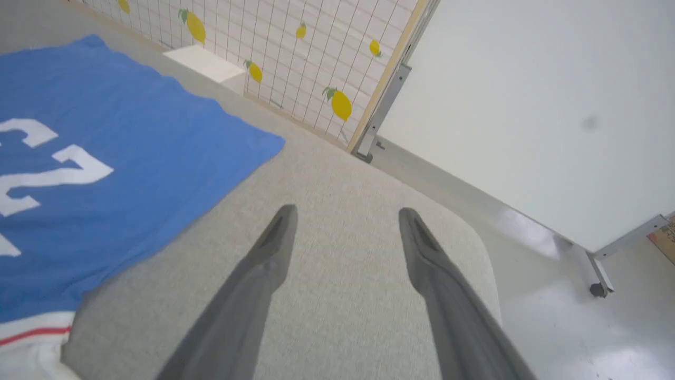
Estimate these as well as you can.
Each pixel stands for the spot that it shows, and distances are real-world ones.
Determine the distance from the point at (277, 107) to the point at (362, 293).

87 cm

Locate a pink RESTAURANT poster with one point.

The camera can't see the pink RESTAURANT poster from here.

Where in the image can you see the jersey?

(106, 159)

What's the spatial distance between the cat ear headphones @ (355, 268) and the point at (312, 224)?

The camera can't see the cat ear headphones from here.

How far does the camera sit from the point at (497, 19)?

77 cm

